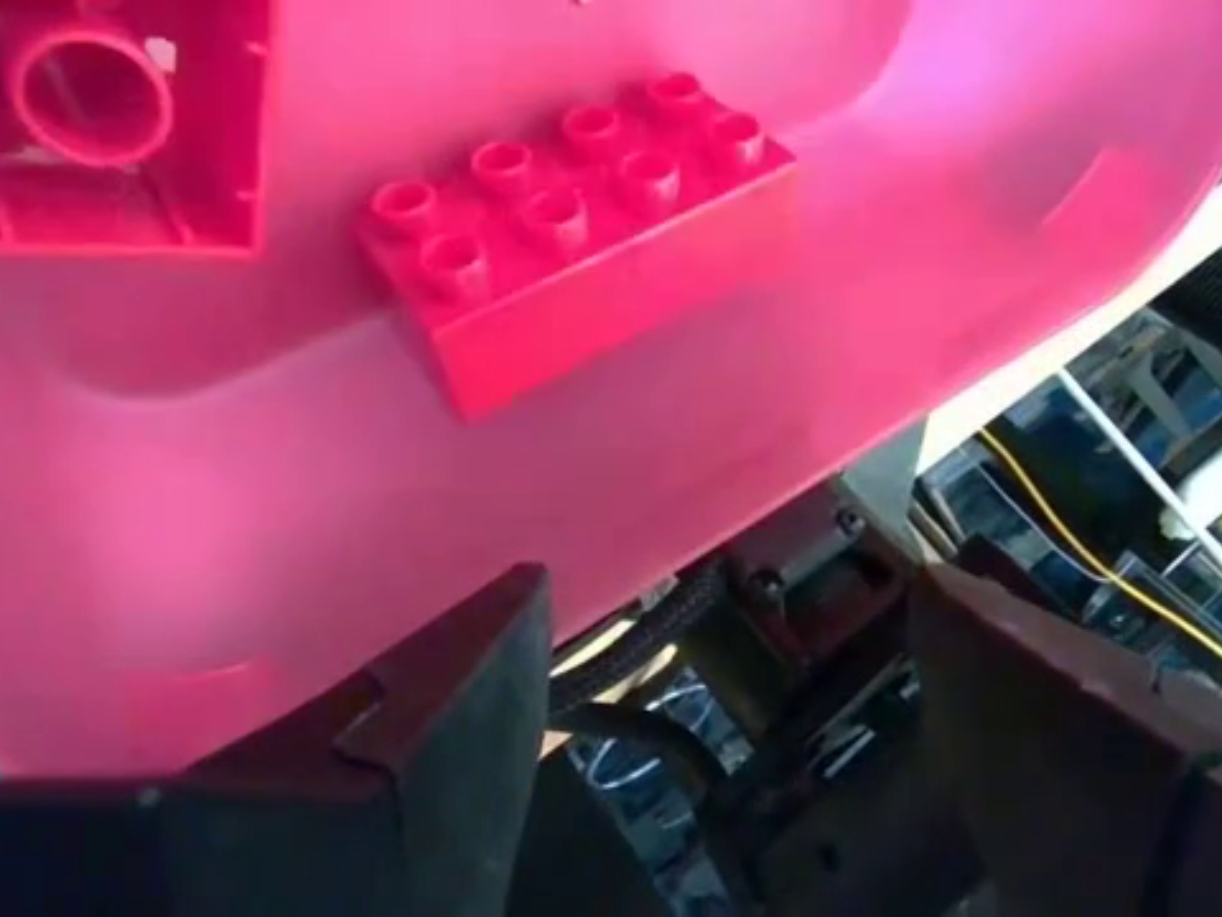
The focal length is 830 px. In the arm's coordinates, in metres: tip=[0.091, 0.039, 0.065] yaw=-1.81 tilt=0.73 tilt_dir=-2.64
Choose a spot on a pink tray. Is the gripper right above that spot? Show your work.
Pink tray: at (604, 485)
Where the gripper would land: (589, 405)
Error right in the image ≈ -0.003 m
Error up in the image ≈ -0.007 m
Image right, in the arm's axes = (cos(yaw), sin(yaw)) = (cos(-1.81), sin(-1.81)) = (-0.237, -0.972)
Image up, in the arm's axes = (-sin(yaw), cos(yaw)) = (0.972, -0.237)
Move = error right × image right + error up × image up = -0.003 × (-0.237, -0.972) + (-0.007) × (0.972, -0.237) = (-0.006, 0.005) m
Goal = tip + move = (0.091, 0.039) + (-0.006, 0.005) = (0.085, 0.044) m
Length of the move = √((-0.006)² + 0.005²) = 0.008 m
Lined up (within 0.02 m)? 0.008 < 0.02, so yes
